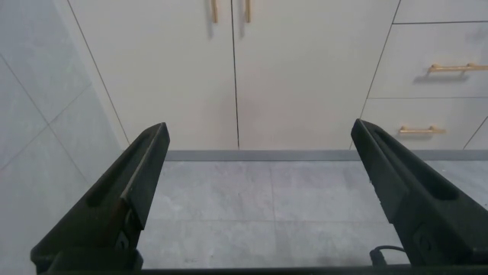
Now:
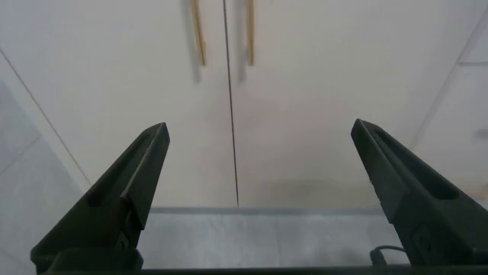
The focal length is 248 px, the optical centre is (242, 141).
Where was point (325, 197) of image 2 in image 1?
[307, 139]
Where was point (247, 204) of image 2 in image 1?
[247, 147]
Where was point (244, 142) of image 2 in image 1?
[243, 87]
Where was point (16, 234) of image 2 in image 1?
[78, 149]
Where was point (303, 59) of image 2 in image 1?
[283, 20]
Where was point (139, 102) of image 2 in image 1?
[168, 53]
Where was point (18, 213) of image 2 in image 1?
[80, 134]
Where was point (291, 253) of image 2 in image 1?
[280, 186]
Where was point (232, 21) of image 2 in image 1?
out of view
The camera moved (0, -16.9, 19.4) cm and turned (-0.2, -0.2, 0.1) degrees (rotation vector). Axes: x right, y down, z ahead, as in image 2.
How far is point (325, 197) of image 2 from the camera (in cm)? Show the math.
Same point in image 1: (307, 139)
Lens distortion: small
With the camera's turn undone = (307, 139) rotated by (0.2, 0.2, -0.1) degrees = (308, 138)
Shift in y = 138 − 197 = -59 px
Pixels from centre = 138 − 141 = -3 px
Depth = (focal length × move down − pixels from centre × move ahead) ÷ shift = (248 × (-16.9) − (-3) × 19.4) ÷ (-59) = (-4191.2 − (-58.2)) ÷ (-59) = -4133 ÷ (-59) = 70.1 cm
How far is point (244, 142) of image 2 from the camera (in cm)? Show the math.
Same point in image 1: (243, 87)
Lens distortion: small
With the camera's turn undone = (243, 87) rotated by (0.2, 0.2, -0.1) degrees = (244, 86)
Shift in y = 86 − 142 = -56 px
Pixels from centre = 86 − 141 = -55 px
Depth = (focal length × move down − pixels from centre × move ahead) ÷ shift = (248 × (-16.9) − (-55) × 19.4) ÷ (-56) = (-4191.2 − (-1067)) ÷ (-56) = -3124.2 ÷ (-56) = 55.8 cm
